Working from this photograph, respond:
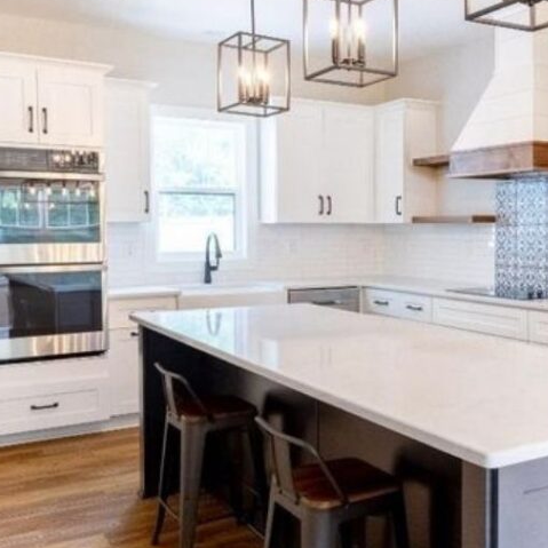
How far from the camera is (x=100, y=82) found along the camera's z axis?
481 cm

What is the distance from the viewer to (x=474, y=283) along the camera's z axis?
548cm

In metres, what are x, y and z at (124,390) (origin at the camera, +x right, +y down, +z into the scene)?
(-0.95, 0.76, 5.00)

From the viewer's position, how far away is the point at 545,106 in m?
4.30

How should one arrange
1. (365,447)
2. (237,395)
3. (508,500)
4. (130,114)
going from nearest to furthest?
1. (508,500)
2. (365,447)
3. (237,395)
4. (130,114)

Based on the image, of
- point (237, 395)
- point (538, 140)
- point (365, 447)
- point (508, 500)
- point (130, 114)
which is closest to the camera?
point (508, 500)

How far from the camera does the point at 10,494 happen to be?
156 inches

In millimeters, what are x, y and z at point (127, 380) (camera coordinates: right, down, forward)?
(-931, 689, 5003)

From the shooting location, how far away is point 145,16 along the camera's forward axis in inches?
200

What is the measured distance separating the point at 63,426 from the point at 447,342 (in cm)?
298

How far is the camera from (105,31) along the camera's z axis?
541 centimetres

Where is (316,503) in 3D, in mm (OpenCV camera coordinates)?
(117, 611, 1983)

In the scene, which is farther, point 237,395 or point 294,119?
point 294,119

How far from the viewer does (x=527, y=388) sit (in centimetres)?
194

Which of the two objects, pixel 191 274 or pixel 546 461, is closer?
pixel 546 461

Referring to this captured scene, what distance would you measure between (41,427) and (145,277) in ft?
4.29

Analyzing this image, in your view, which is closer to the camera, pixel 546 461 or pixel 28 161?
pixel 546 461

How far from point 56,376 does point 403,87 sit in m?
3.60

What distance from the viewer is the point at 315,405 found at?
2756 millimetres

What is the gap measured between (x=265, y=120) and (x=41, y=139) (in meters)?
1.74

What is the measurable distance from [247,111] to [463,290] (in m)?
2.18

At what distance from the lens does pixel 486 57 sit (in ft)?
17.5

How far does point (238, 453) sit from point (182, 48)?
11.1ft
